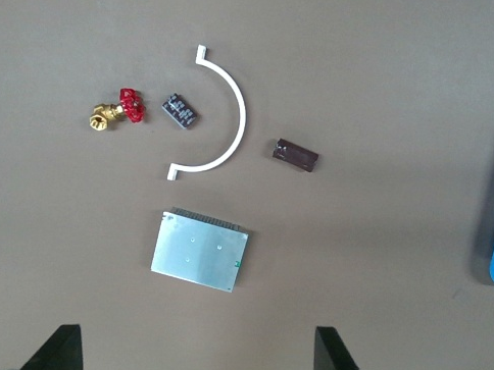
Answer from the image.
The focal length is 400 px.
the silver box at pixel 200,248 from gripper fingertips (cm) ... 43
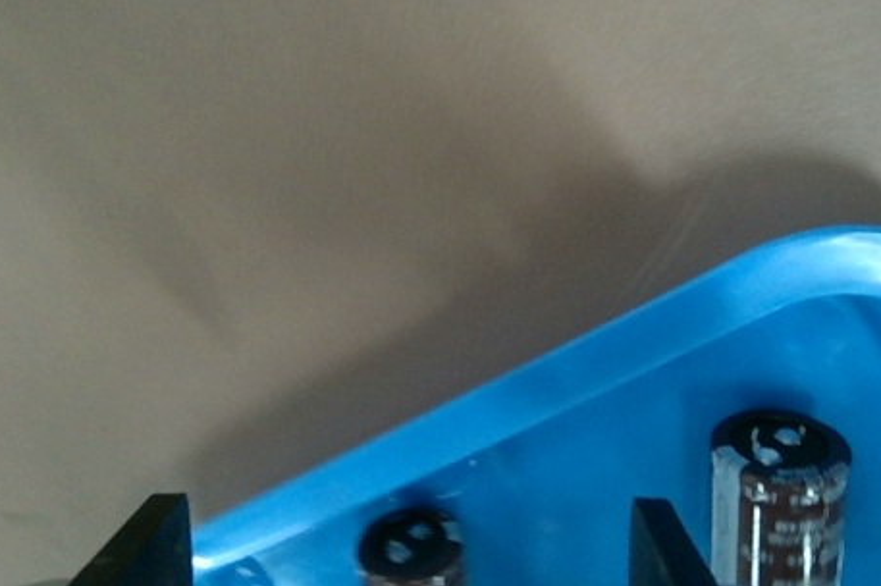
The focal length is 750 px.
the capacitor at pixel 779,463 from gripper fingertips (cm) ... 8
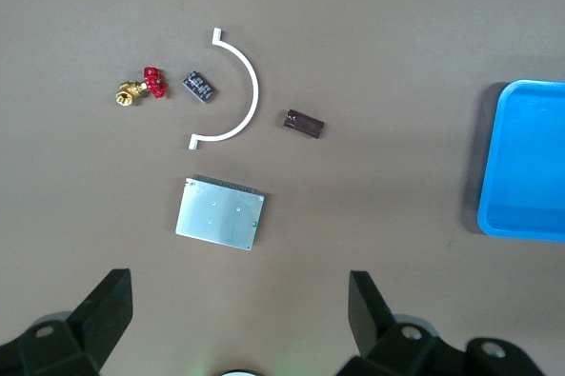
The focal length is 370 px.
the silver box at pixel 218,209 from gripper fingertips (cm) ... 45
